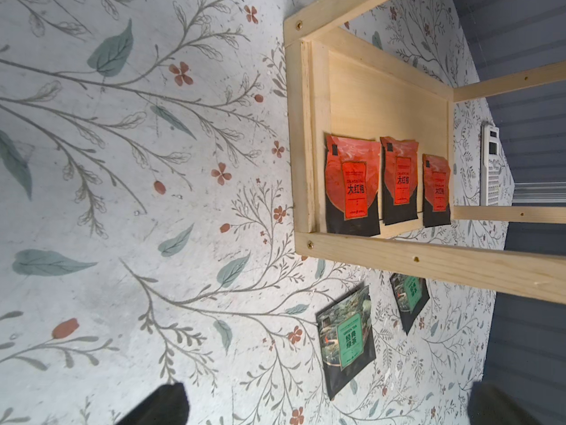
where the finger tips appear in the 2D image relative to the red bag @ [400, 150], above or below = below
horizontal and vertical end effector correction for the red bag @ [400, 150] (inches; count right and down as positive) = (3.3, -0.3)
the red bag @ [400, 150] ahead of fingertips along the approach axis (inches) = 10.7
